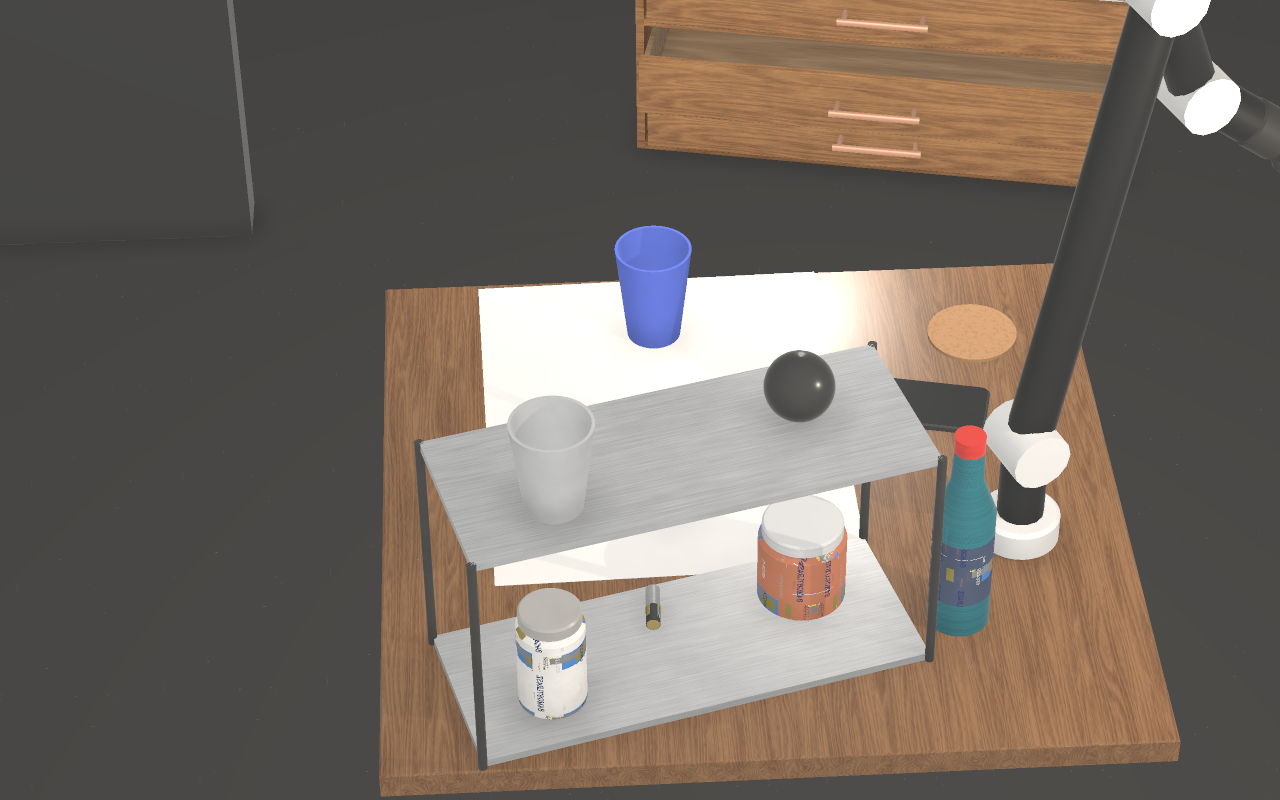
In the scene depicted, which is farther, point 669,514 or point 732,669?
point 732,669

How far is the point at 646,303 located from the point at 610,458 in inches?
19.97

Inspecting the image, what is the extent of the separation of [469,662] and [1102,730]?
1.987 feet

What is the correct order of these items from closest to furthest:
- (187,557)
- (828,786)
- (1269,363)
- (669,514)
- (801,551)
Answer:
(669,514)
(801,551)
(828,786)
(187,557)
(1269,363)

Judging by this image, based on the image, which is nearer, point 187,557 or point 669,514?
point 669,514

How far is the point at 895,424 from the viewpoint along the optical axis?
298.9 centimetres

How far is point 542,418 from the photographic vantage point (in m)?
2.885

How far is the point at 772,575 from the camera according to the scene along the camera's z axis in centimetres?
311.6

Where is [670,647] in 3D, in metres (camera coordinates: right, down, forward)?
(0.029, 0.239, 3.119)

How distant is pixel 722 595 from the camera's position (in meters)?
3.175

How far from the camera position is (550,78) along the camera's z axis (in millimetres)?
5299

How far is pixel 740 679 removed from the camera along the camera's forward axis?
308.5 centimetres

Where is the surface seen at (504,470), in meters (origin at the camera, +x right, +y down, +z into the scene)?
(-0.123, 0.064, 2.944)

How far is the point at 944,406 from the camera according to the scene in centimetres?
339.4

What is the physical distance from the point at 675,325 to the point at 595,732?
0.596 metres

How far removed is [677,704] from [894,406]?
35.1cm

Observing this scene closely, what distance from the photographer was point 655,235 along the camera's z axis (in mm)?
3469
